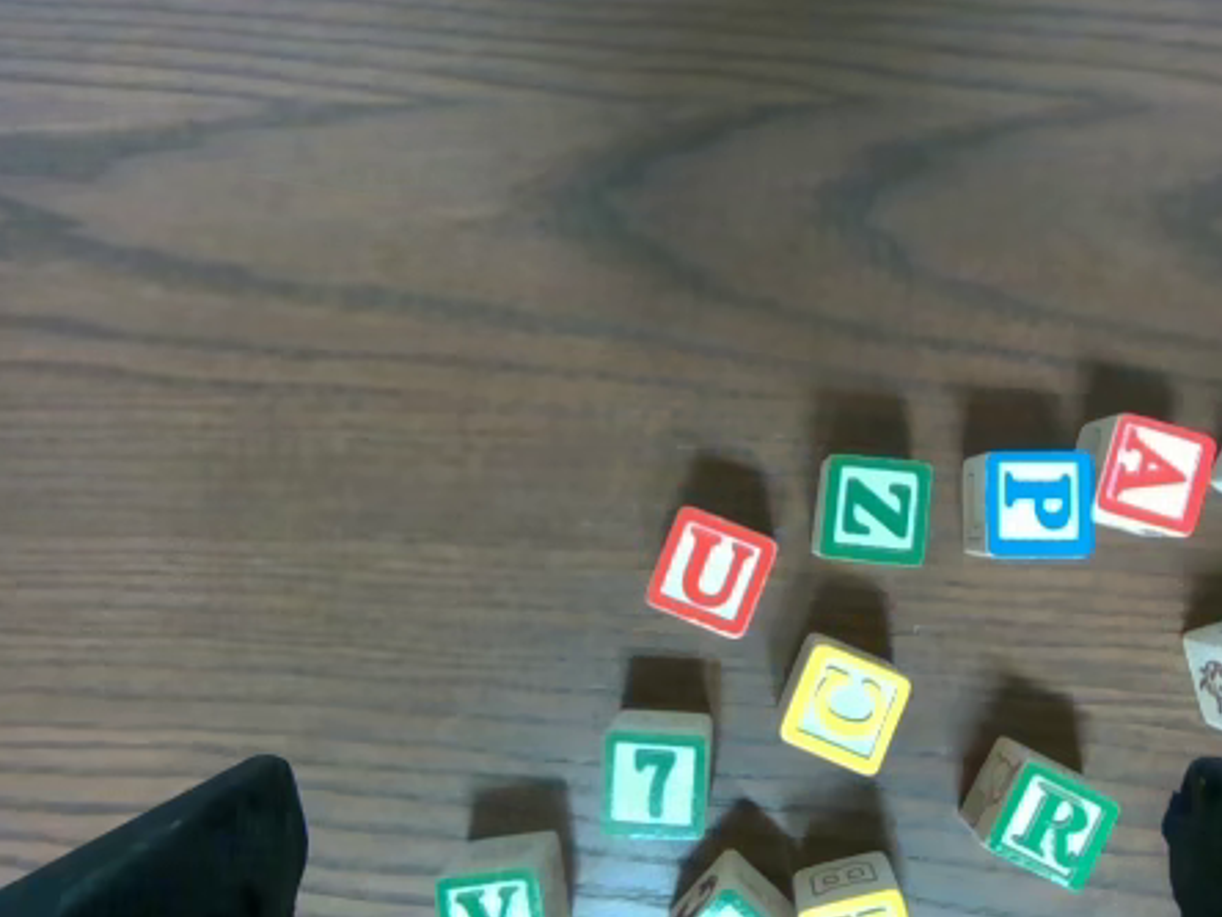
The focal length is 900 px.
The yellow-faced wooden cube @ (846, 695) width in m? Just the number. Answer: 0.032
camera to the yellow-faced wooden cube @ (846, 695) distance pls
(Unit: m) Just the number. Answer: 0.254
